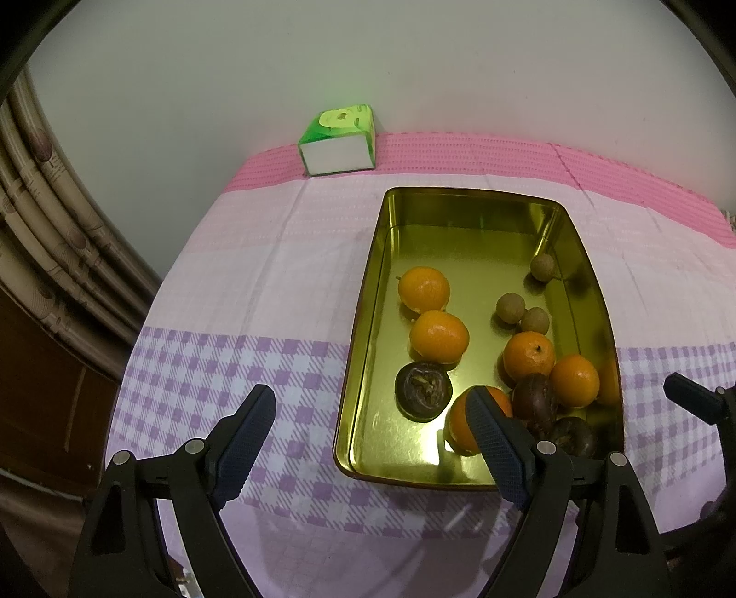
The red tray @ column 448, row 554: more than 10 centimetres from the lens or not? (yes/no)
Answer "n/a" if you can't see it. n/a
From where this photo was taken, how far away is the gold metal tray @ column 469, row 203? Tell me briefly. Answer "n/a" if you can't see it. I'd estimate 24.1 centimetres.
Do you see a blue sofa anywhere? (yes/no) No.
